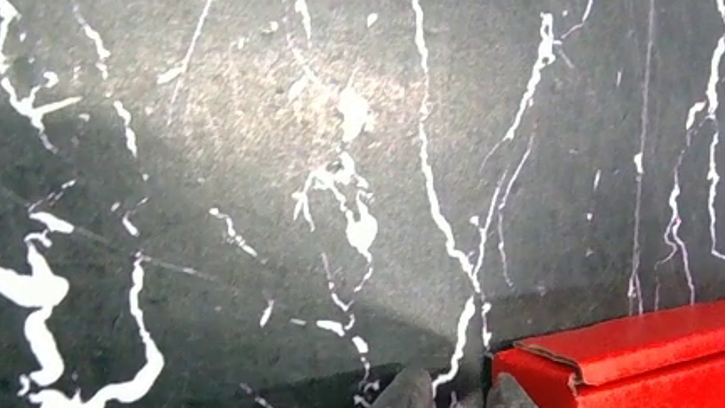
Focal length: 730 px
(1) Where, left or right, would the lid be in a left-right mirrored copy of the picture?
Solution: Left.
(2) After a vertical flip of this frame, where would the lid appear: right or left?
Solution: Right.
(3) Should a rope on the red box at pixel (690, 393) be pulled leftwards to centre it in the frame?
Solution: Yes.
